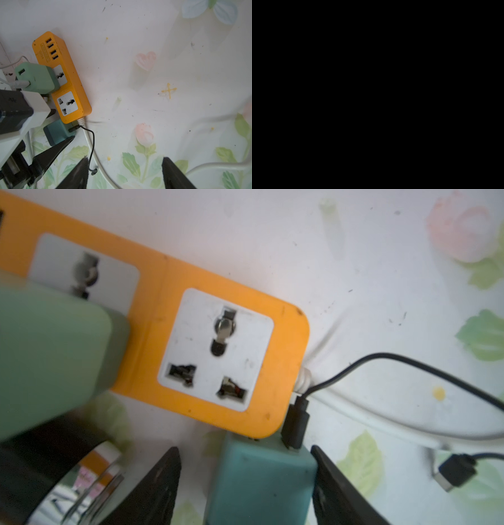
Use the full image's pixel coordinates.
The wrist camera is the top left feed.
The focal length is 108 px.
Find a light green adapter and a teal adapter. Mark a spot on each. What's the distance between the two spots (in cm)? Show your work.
Light green adapter: at (37, 76), depth ≈ 16.2 cm
Teal adapter: at (55, 131), depth ≈ 21.1 cm
Difference across the image ≈ 9.1 cm
Depth difference = 21.1 - 16.2 = 4.9 cm
Straight-line distance = √(difference across the image² + depth difference²) = √(9.1² + 4.9²) = 10.3 cm
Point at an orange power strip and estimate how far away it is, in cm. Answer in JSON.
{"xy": [81, 93], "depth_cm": 21.0}
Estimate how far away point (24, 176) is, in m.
0.144
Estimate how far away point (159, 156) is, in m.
0.208
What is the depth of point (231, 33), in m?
0.178
